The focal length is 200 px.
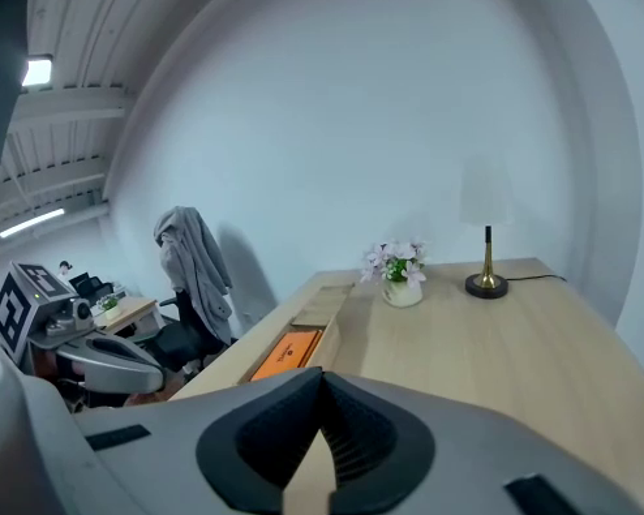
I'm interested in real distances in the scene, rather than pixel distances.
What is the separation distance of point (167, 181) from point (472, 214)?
6.747ft

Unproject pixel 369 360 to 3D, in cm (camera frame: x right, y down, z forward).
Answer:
(10.2, 21.9, 38.1)

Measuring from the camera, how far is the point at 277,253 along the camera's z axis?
112.9cm

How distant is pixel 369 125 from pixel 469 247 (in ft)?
2.12

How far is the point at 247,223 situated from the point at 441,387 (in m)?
1.19

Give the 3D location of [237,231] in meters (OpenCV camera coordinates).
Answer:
(-0.540, -0.171, 1.210)

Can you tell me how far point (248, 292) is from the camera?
135.7 centimetres

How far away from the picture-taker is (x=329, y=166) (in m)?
0.85

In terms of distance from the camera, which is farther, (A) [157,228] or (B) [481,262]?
(A) [157,228]

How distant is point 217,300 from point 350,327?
81.5cm

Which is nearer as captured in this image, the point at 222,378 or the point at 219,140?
the point at 222,378

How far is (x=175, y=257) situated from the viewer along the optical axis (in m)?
0.84

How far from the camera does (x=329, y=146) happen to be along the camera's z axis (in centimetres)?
82.5

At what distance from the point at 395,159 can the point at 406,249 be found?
450 millimetres

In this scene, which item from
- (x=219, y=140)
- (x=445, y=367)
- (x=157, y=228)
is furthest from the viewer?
(x=219, y=140)

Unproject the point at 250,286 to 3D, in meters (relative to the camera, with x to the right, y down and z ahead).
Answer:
(-0.497, 0.197, 1.321)

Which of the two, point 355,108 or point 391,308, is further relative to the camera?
point 355,108

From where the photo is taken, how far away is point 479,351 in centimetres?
31.0

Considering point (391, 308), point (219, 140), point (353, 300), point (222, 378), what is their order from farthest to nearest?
1. point (219, 140)
2. point (353, 300)
3. point (391, 308)
4. point (222, 378)

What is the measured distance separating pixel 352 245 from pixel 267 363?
2.236ft

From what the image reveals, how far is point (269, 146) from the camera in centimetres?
94.2

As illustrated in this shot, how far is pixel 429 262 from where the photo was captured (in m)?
0.78

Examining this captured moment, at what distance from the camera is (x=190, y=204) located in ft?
4.34
